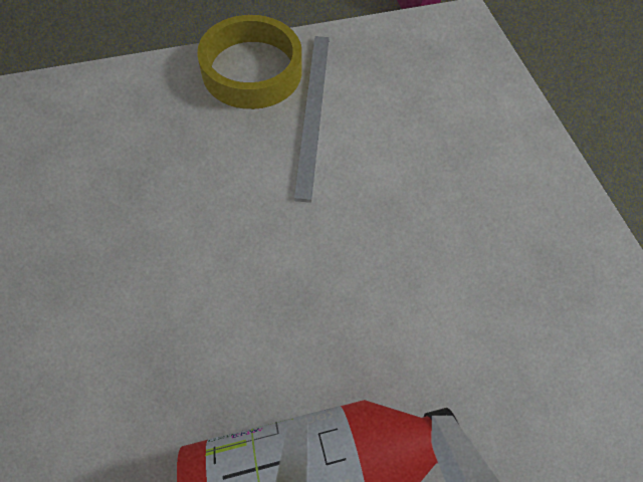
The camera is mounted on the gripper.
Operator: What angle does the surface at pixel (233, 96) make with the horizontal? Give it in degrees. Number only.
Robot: 90
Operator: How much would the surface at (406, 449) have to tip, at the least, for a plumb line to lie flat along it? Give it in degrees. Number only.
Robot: 59
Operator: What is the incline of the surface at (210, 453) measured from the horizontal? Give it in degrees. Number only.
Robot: 44
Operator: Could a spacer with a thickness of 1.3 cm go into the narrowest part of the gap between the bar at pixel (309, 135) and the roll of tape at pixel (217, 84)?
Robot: No.
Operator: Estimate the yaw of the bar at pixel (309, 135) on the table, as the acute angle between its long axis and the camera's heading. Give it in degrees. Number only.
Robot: 0
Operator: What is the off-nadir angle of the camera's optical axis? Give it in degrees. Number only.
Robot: 27
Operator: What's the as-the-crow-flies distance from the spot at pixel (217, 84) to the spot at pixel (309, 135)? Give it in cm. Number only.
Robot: 9.0
